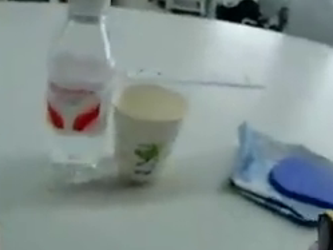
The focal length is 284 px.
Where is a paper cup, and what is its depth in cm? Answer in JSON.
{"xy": [147, 129], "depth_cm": 24.3}
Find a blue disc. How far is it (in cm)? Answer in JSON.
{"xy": [306, 182], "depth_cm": 29.3}
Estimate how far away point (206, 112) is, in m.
0.430
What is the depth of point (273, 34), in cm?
115.9
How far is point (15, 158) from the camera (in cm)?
27.1
